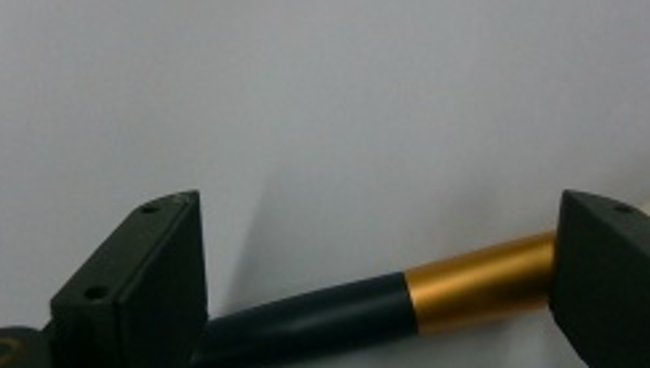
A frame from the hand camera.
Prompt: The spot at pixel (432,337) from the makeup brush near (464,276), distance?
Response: ~1.6 centimeters

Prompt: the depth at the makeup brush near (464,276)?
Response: ~11.1 centimeters

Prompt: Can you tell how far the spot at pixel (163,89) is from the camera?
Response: ~13.6 centimeters

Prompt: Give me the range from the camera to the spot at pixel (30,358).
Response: ~6.2 centimeters

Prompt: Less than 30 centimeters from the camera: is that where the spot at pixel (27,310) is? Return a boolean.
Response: True

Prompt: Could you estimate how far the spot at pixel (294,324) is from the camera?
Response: ~11.3 centimeters

